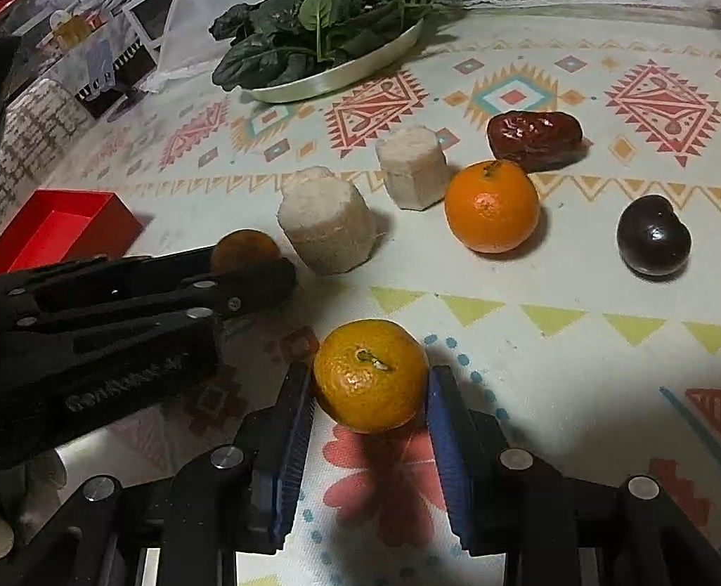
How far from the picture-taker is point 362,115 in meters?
0.261

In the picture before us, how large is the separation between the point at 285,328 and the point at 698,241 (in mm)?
174

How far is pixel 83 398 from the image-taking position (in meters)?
0.081

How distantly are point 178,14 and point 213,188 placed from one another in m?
0.385

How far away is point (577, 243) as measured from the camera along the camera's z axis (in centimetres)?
15.2

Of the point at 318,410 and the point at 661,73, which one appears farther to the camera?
the point at 661,73

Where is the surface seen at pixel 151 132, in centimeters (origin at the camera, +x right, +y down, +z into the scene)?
(-22.7, -16.9, 40.3)

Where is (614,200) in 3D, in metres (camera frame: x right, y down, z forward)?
(0.108, -0.038, 0.157)

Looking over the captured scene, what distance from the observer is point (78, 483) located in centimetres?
16.6

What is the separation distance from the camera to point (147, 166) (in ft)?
1.146

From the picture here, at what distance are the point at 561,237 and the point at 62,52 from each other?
1.739 metres

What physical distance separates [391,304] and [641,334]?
0.311 ft

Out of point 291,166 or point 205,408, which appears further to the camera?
point 291,166

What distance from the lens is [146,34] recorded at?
4.358 feet

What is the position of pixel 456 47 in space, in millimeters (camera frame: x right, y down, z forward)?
(73, -184, 282)

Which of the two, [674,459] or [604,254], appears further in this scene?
[604,254]

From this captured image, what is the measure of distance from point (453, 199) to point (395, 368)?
0.073m

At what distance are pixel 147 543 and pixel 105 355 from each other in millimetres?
43

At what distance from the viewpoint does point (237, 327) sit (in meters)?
0.189

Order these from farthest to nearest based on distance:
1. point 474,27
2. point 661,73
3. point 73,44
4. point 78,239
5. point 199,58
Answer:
point 73,44 → point 199,58 → point 474,27 → point 78,239 → point 661,73

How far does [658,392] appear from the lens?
110mm

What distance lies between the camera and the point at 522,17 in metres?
0.285

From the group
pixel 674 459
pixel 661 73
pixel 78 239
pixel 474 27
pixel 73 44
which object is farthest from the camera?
pixel 73 44
